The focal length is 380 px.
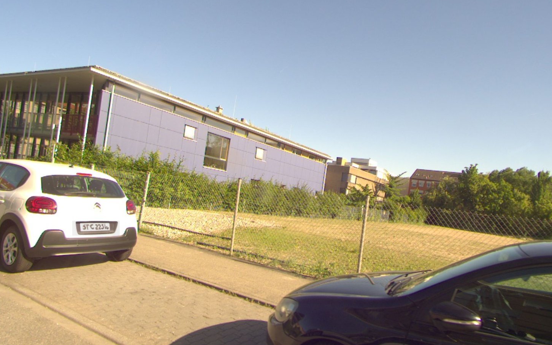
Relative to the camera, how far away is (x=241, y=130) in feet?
114

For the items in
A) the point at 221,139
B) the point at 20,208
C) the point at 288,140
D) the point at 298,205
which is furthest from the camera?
the point at 288,140

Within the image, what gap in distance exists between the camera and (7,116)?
3031 cm

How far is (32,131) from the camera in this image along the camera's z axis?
29.1 metres

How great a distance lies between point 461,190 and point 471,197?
1.92 m

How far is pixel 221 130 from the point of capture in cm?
3266

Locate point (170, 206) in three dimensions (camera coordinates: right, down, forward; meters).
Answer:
(-4.65, 1.48, 17.17)

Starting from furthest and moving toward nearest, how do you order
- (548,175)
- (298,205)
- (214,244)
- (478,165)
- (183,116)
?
(478,165) > (548,175) > (183,116) > (298,205) > (214,244)

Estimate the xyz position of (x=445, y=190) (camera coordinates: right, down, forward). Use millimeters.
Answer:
(27834, 2761, 59228)

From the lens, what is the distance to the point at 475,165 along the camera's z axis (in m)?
56.5

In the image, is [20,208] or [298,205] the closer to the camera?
[20,208]

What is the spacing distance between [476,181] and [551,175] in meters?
10.0

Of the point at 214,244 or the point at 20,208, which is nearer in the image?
the point at 20,208

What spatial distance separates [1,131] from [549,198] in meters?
72.8

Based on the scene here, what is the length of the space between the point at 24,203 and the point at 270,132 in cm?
3376

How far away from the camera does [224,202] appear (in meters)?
19.7

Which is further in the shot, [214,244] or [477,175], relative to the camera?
[477,175]

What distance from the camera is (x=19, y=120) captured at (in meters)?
30.6

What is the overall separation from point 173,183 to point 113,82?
11.2m

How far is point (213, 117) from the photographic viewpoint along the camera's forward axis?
31.6 m

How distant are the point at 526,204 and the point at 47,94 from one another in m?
56.2

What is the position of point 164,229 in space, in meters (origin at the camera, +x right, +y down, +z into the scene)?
(-3.05, 1.51, 10.53)

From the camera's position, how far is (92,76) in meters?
24.1
